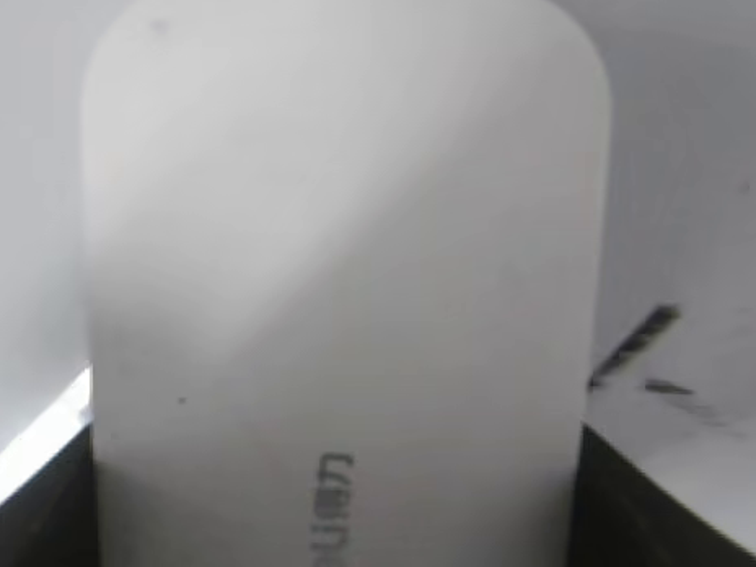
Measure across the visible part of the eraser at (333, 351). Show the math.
Actual span: about 6.0 cm
Opposite edges: (92, 351), (590, 351)
Apparent span = 590 - 92 = 498 px
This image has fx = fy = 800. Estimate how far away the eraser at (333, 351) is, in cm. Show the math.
Distance from the camera = focal length * actual span / apparent span = 800 * 6.0 / 498 = 9.6 cm
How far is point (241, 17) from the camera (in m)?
0.089
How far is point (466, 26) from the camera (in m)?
0.088
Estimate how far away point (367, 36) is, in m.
0.089
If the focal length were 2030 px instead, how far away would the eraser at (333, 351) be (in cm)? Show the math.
Distance from the camera = focal length * actual span / apparent span = 2030 * 6.0 / 498 = 24.5 cm
